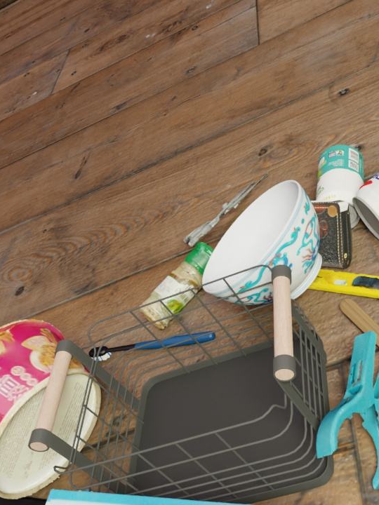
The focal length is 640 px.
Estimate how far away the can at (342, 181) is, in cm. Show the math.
Endpoints: (356, 148), (350, 227)
Real span: about 9.3 cm
Span in the image = sqrt((356 - 350)^2 + (227 - 148)^2) = 79 px
Depth = focal length * real span / span in the image = 640 * 9.3 / 79 = 75.3 cm
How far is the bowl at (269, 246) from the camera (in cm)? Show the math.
Endpoints: (269, 188), (269, 302)
Real span: about 11.8 cm
Span in the image = 302 - 188 = 114 px
Depth = focal length * real span / span in the image = 640 * 11.8 / 114 = 66.2 cm
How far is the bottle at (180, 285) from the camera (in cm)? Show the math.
Endpoints: (212, 249), (149, 320)
Real span: about 11.2 cm
Span in the image = sqrt((212 - 149)^2 + (320 - 249)^2) = 95 px
Depth = focal length * real span / span in the image = 640 * 11.2 / 95 = 75.5 cm
